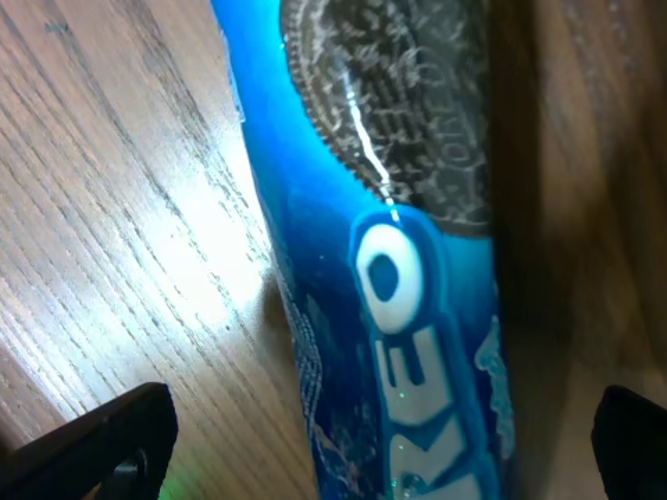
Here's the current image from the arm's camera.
**Question:** Quick one: the spot at (x=341, y=356) or the spot at (x=138, y=135), which is farther out from the camera?
**Answer:** The spot at (x=138, y=135).

**Question:** Which one is farther, camera-wise: the spot at (x=263, y=57) or the spot at (x=532, y=418)?
**Answer:** The spot at (x=532, y=418).

**Question:** what depth is the spot at (x=510, y=146) at
(in millimeters)
**Answer:** 92 millimetres.

